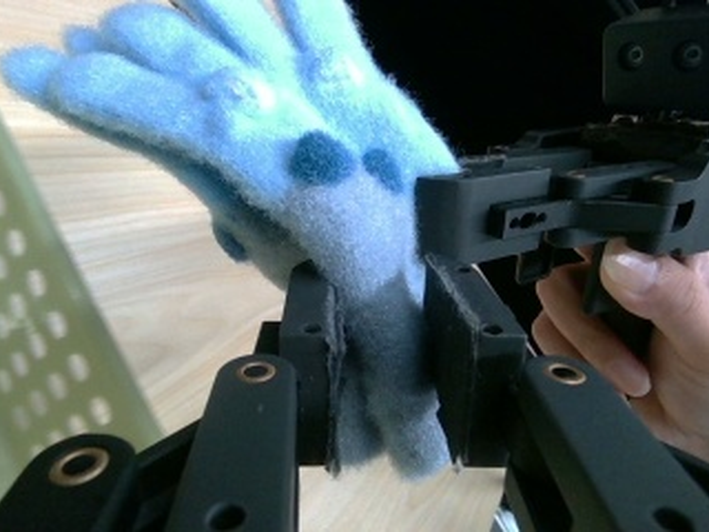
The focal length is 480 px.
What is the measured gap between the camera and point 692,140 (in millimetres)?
166

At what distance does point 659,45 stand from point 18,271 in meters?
0.230

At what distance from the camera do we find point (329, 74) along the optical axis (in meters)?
0.112

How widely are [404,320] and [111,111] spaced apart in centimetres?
7.1

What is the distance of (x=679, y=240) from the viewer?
0.144m

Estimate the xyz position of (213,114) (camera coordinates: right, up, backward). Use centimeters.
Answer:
(-2.8, 3.0, -9.5)

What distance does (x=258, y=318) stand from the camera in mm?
304

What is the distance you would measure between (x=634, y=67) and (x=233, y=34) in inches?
5.91

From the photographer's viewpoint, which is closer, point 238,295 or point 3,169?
point 3,169

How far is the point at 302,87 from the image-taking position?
11.0cm

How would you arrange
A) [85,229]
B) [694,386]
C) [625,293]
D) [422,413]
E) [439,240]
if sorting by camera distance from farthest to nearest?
1. [85,229]
2. [694,386]
3. [625,293]
4. [439,240]
5. [422,413]

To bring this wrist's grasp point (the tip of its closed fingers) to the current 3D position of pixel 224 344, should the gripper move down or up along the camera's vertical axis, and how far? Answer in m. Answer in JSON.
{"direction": "down", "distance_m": 0.038}

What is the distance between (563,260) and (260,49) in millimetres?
152

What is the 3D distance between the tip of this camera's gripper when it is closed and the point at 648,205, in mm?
81

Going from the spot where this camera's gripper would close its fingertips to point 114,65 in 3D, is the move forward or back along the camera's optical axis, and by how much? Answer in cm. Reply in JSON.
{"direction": "back", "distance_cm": 1.9}

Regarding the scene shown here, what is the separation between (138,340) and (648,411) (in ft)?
0.769

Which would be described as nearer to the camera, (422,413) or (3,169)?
(422,413)

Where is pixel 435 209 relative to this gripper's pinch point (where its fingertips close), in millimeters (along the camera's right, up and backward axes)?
(15, 22, -10)

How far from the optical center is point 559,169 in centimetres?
17.0

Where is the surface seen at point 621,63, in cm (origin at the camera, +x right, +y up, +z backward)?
(10.0, 7.6, -18.3)

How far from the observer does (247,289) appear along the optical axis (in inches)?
12.22

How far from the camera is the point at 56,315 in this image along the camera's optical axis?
14.6 cm

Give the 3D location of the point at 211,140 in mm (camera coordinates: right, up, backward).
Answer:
(-28, 25, -94)

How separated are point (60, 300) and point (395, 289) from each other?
0.108 m

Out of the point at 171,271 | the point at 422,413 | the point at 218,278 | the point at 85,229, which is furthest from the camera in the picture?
the point at 218,278

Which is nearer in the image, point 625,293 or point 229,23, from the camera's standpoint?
point 229,23

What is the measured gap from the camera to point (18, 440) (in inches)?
6.67
